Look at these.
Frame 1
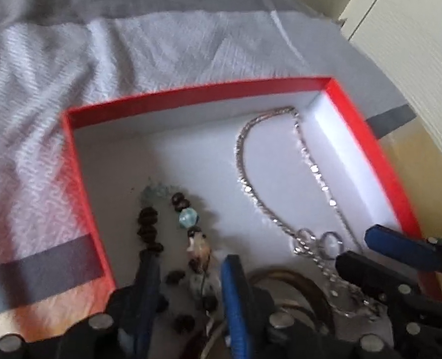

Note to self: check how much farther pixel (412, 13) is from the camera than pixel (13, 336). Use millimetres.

697 mm more distance.

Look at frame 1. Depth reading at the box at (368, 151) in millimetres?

Its depth is about 220 mm.

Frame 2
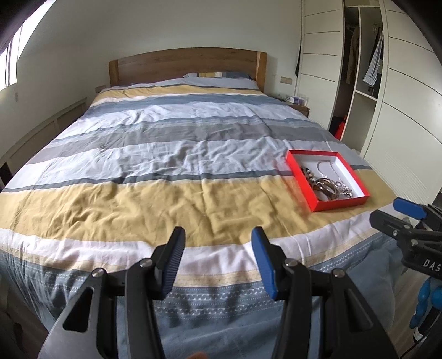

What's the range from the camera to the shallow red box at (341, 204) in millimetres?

Roughly 335 mm from the viewpoint.

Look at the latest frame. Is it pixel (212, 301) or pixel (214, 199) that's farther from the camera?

Pixel (214, 199) is more distant.

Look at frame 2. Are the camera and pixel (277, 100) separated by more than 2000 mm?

No.

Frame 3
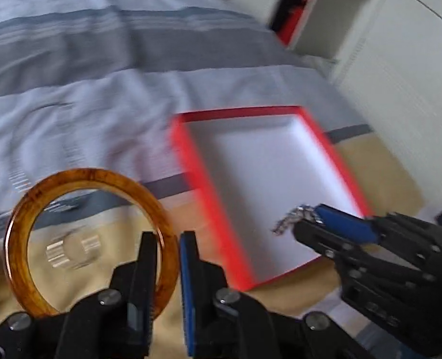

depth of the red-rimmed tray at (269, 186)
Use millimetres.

Somewhere near 364 mm.

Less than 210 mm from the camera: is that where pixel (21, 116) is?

No.

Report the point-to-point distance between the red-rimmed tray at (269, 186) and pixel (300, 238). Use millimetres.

Roughly 163 mm.

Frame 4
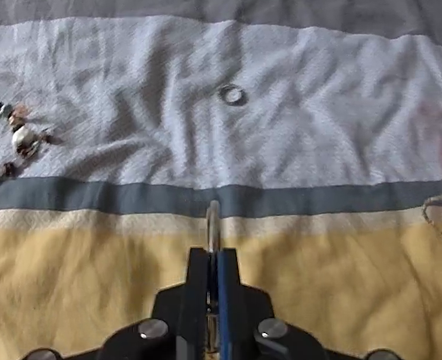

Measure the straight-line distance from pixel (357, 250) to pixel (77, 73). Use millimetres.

Looks like 264 mm.

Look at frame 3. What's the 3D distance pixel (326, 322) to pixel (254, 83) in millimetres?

Estimated: 463 mm.

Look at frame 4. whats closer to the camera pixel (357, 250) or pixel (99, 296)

Pixel (99, 296), I think.

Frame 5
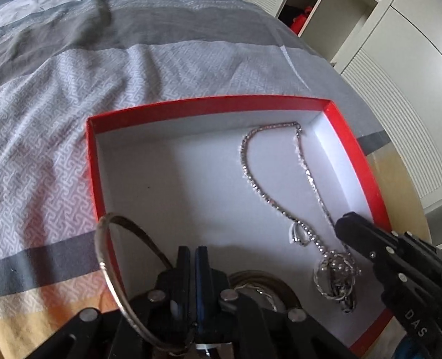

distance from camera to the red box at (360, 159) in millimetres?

I'd say 168 mm.

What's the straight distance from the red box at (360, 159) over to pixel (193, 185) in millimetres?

Roughly 148 mm.

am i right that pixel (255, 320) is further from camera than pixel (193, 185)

No.

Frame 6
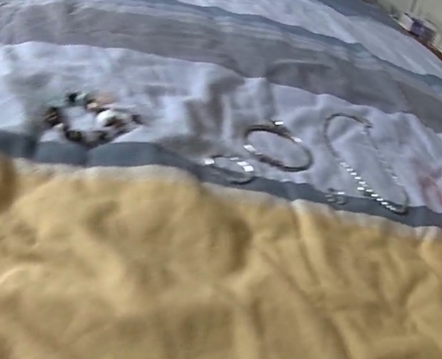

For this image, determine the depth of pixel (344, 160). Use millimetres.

Pixel (344, 160) sits about 419 mm away.

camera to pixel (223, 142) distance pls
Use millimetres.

374 mm.

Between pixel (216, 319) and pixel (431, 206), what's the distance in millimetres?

304 mm

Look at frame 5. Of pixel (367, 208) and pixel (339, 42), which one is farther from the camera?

It would be pixel (339, 42).

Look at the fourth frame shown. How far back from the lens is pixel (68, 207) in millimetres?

It's about 225 mm away.

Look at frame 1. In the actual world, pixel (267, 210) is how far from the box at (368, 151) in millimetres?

approx 100 mm

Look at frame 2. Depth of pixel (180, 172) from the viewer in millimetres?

422 mm.

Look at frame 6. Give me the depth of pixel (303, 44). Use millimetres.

I'd estimate 652 mm.

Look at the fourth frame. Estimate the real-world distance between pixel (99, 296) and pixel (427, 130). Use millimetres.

303 mm or so.

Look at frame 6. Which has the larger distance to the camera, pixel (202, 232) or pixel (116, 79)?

That's pixel (116, 79).

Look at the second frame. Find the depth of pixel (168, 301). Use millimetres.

Approximately 191 mm.

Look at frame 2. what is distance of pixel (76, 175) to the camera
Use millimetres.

Roughly 381 mm.

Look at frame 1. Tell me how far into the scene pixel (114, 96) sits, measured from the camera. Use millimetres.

Estimated at 187 mm.

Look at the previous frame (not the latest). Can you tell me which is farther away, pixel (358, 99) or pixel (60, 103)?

Looks like pixel (358, 99).

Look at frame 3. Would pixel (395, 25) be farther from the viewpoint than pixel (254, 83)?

Yes.

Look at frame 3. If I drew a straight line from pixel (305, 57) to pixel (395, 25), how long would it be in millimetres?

Looks like 619 mm.

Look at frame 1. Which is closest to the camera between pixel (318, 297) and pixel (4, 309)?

Pixel (4, 309) is nearer the lens.

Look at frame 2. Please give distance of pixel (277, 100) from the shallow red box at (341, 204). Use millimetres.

Straight line: 1120 mm.

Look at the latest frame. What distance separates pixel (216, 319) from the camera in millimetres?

Depth: 221 mm.

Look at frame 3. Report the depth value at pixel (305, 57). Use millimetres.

1470 mm from the camera.

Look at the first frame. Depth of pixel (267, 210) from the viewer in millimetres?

About 193 mm from the camera.

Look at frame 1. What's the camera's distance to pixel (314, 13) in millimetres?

Depth: 420 mm.

